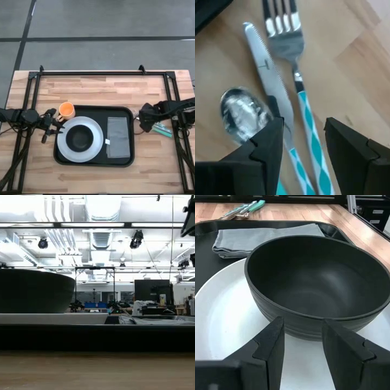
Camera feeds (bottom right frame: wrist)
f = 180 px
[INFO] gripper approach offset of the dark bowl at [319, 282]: 14.1 cm.
